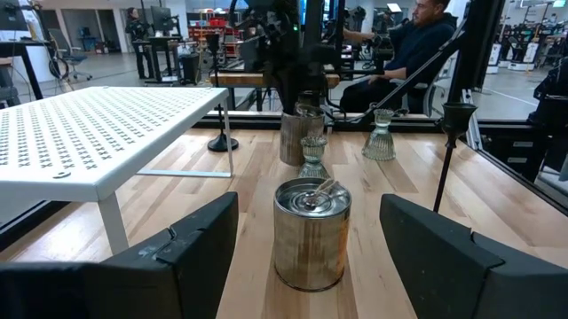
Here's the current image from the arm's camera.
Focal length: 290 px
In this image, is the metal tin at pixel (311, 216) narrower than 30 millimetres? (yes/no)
no
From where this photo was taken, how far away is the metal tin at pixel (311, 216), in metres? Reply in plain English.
In this image, the depth of the metal tin at pixel (311, 216) is roughly 0.254 metres.
